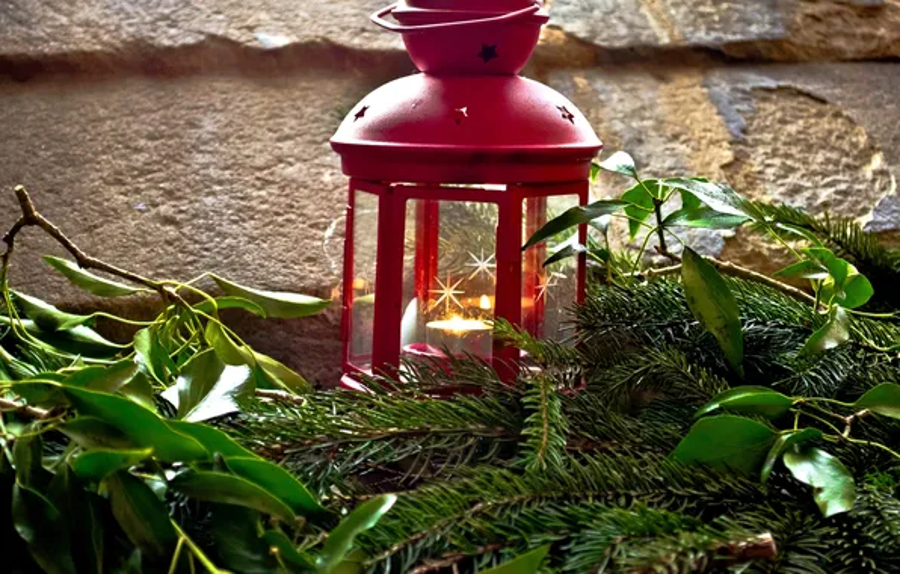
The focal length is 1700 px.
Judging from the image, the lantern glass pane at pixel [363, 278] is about 0.094 metres long.
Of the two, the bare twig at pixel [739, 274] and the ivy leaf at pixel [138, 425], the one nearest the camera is the ivy leaf.
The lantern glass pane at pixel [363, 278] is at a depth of 0.905 metres.
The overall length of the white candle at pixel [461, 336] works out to 0.035 metres.
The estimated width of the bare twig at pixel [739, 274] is 0.006 metres.
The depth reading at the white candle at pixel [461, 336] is 0.875 metres.
